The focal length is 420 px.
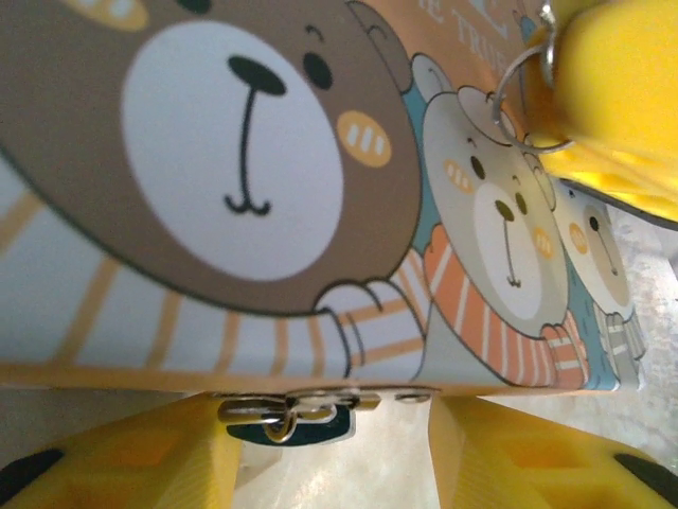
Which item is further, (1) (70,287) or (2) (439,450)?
(2) (439,450)

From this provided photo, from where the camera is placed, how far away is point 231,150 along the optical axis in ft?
0.12

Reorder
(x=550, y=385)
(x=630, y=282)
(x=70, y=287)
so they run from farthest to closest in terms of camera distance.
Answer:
(x=630, y=282) → (x=550, y=385) → (x=70, y=287)

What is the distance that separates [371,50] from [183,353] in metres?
0.05

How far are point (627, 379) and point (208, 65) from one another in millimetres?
96

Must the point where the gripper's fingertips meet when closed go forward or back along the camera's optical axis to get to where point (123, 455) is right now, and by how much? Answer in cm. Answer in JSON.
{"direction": "back", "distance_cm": 2.6}

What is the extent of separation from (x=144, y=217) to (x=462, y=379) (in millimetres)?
40

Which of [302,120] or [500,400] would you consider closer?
[302,120]

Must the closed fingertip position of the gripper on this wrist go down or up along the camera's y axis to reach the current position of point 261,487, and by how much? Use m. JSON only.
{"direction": "down", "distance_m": 0.023}

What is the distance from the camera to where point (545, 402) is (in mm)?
211

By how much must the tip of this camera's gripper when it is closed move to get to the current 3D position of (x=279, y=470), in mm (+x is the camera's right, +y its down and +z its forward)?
(-15, 21, 15)

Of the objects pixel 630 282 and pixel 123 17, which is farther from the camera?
pixel 630 282

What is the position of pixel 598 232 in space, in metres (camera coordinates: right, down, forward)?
(0.061, -0.006, 0.095)

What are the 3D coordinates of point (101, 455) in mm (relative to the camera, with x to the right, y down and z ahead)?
(-36, 31, 64)

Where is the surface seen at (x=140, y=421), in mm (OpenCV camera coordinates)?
(-34, 29, 74)

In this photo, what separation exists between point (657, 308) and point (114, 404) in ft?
1.62

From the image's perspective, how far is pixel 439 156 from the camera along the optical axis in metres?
0.06

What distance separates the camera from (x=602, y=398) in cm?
25.8

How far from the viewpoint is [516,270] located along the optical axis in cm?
6.5

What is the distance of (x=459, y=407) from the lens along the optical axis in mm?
80

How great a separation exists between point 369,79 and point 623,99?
3.2 centimetres

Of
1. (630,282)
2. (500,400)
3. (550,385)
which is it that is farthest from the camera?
(630,282)

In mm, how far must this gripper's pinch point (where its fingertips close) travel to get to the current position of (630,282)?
397

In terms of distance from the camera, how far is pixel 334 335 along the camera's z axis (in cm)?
4.0

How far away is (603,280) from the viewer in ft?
0.29

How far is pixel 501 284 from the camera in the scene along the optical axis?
0.06 meters

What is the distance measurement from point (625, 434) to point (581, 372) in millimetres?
261
